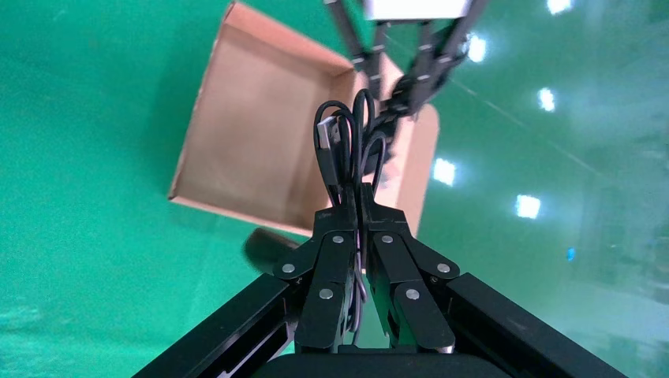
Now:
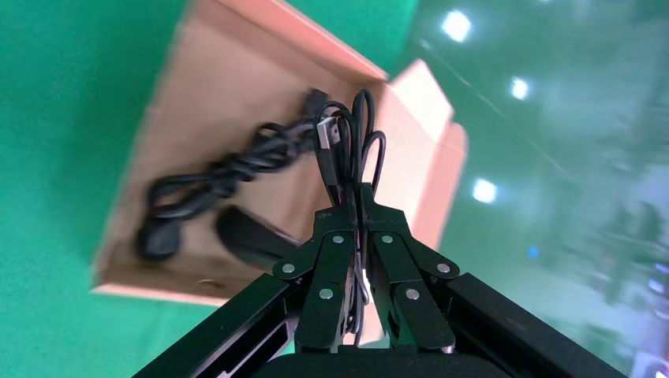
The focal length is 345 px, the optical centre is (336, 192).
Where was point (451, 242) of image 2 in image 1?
[444, 208]
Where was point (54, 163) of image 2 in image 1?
[150, 135]
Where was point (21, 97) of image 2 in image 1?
[134, 97]
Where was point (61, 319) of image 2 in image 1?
[154, 235]
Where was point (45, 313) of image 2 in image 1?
[146, 230]
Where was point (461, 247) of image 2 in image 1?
[454, 213]
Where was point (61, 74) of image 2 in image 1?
[154, 83]
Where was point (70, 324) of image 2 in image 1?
[160, 240]
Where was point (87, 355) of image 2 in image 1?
[169, 262]
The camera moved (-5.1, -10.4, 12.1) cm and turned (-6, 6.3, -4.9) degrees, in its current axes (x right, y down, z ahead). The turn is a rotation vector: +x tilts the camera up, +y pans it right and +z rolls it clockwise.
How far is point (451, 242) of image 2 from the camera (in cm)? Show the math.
Same point in image 1: (444, 208)
Lens distortion: small
With the camera's turn undone = (444, 208) rotated by (6, -6.3, 4.9) degrees = (403, 179)
Parallax in y = 179 - 242 = -63 px
Pixels from centre = 179 - 192 = -13 px
Depth = (focal length * move down - pixels from centre * move ahead) / parallax = (345 * (-10.4) - (-13) * 12.1) / (-63) = (-3588 - (-157.3)) / (-63) = -3430.7 / (-63) = 54.5 cm
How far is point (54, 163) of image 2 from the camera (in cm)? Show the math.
Same point in image 1: (150, 135)
Lens distortion: small
With the camera's turn undone = (150, 135) rotated by (6, -6.3, 4.9) degrees = (100, 73)
Parallax in y = 73 - 163 = -90 px
Pixels from centre = 73 - 192 = -119 px
Depth = (focal length * move down - pixels from centre * move ahead) / parallax = (345 * (-10.4) - (-119) * 12.1) / (-90) = (-3588 - (-1439.9)) / (-90) = -2148.1 / (-90) = 23.9 cm
